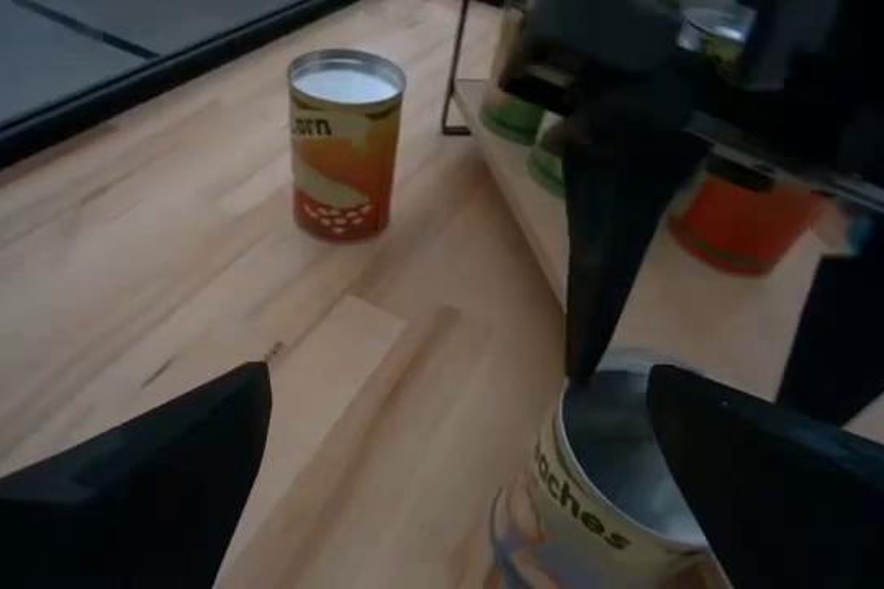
The sideways and vertical offset from the gripper's axis to the orange-labelled corn can at 346,82 is 53 millimeters to the left and 69 millimeters up.
The lateral correction needed for the orange Corn can at 742,223 is to the right.
The axial distance from the jaws to the orange-labelled corn can at 346,82 is 226 millimeters.
The approach depth from the fingertips to the orange Corn can at 742,223 is about 193 millimeters.
